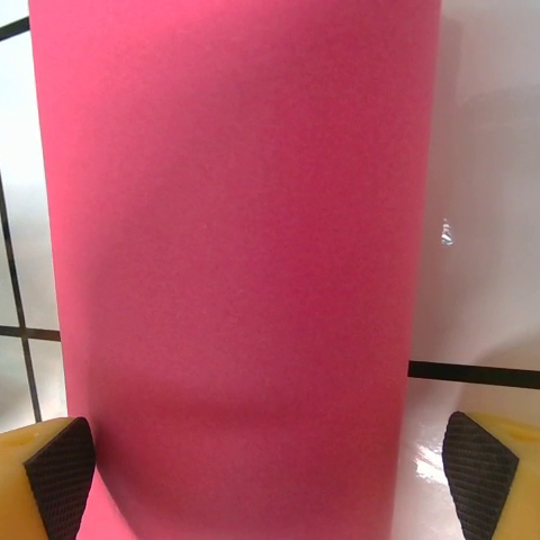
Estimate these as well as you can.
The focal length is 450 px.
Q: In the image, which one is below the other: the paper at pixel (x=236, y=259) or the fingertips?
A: The fingertips.
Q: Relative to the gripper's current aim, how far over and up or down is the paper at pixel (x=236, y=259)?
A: 0.006 m left / 0.042 m up.
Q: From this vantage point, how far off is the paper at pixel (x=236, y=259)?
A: 0.073 m.
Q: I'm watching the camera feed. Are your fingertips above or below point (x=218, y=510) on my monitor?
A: Above.
